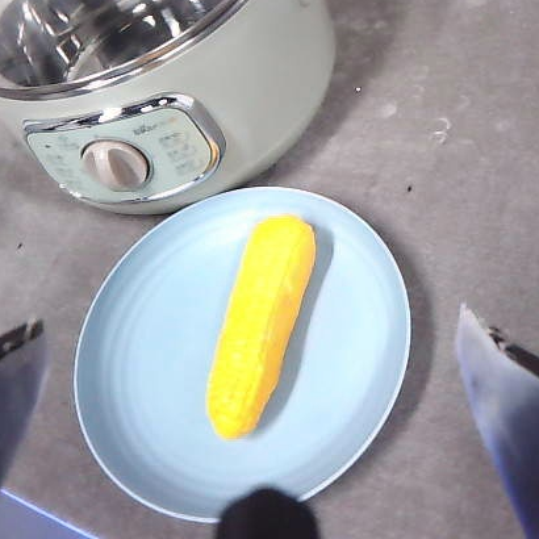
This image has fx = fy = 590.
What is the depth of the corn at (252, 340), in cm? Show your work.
Actual size: about 13.1 cm
Edge pixels: (223, 436), (291, 215)
Size in the image = sqrt((291 - 223)^2 + (436 - 215)^2) = 231 px
Distance = focal length * actual size / size in the image = 590 * 13.1 / 231 = 33.5 cm
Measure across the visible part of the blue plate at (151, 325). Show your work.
Actual size: about 19.6 cm
Edge pixels: (75, 392), (407, 311)
Size in the image = sqrt((407 - 75)^2 + (392 - 311)^2) = 342 px
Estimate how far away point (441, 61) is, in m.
0.437
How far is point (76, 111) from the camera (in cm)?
33.4
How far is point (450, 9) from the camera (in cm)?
46.4
